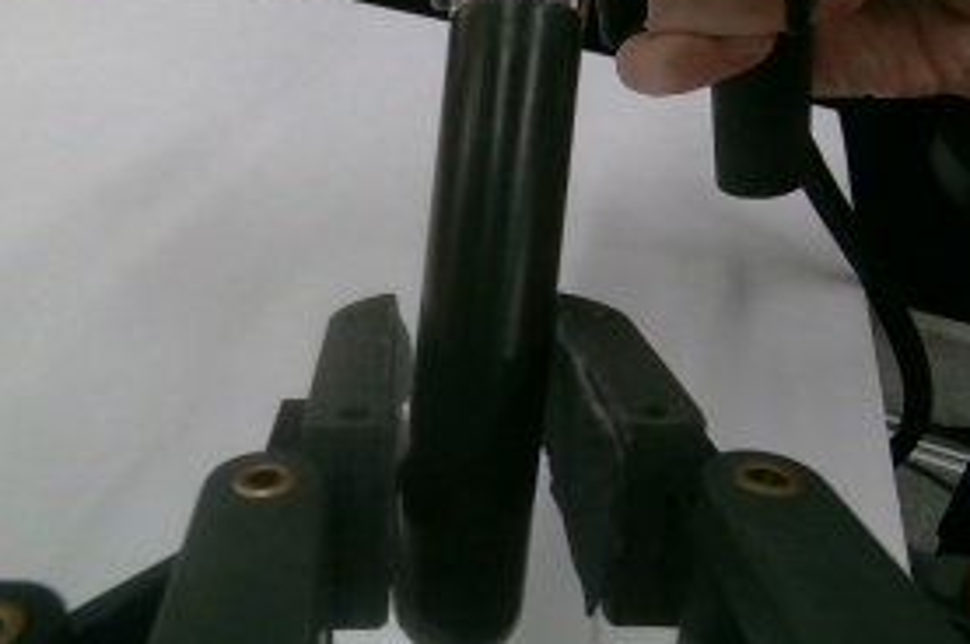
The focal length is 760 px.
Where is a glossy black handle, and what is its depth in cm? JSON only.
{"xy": [485, 337], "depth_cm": 8.5}
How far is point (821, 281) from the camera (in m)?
0.306
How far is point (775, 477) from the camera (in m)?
0.069
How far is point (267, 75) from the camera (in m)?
0.403
